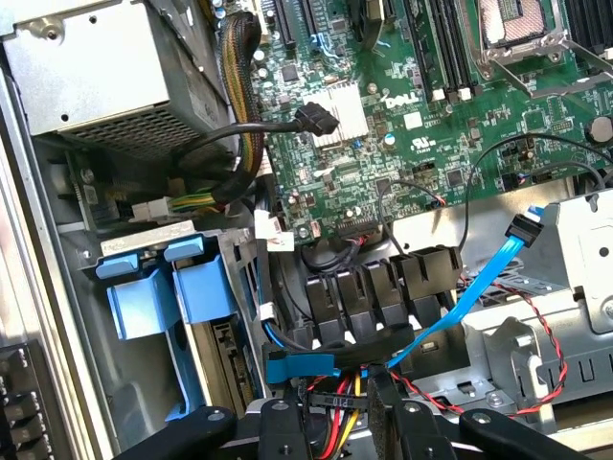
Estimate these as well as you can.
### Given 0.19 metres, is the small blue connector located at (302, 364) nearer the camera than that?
yes

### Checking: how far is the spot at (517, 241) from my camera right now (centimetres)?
Roughly 19.4 centimetres from the viewpoint.

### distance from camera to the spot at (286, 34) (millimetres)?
292 millimetres or so.

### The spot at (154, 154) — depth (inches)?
Roughly 9.4 inches.

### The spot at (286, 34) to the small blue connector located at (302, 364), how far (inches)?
That's roughly 10.0 inches.

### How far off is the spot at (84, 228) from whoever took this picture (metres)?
Approximately 0.184 metres.

